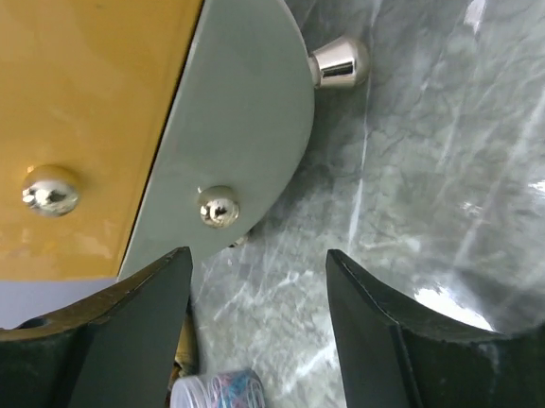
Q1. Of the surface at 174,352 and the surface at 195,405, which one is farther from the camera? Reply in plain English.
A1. I'd go with the surface at 195,405.

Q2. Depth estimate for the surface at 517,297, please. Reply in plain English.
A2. 12.3 cm from the camera.

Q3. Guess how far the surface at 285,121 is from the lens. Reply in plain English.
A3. It's roughly 17.3 cm from the lens.

